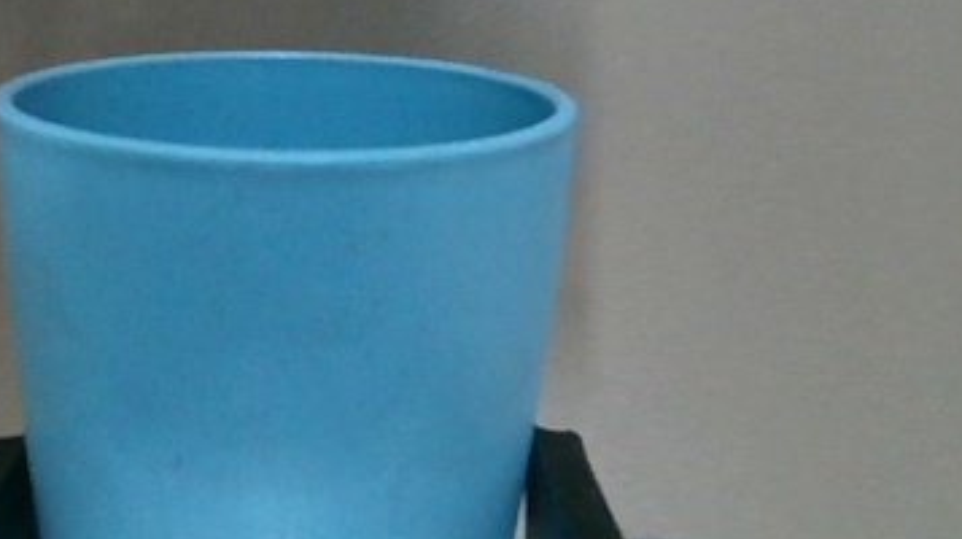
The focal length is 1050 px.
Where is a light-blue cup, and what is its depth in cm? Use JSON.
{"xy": [281, 257], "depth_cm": 12.1}
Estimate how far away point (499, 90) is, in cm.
18.1
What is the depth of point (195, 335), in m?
0.12
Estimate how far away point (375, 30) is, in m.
0.22
